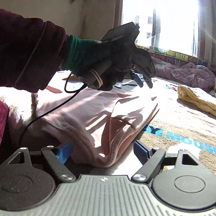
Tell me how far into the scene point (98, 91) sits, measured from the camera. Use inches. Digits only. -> 17.7
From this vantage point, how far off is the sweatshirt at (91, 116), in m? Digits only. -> 0.279
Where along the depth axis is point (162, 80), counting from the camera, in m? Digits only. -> 1.124
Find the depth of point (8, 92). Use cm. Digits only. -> 39.4
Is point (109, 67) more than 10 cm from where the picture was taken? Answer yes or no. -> yes
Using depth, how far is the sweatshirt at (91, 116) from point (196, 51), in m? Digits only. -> 1.947
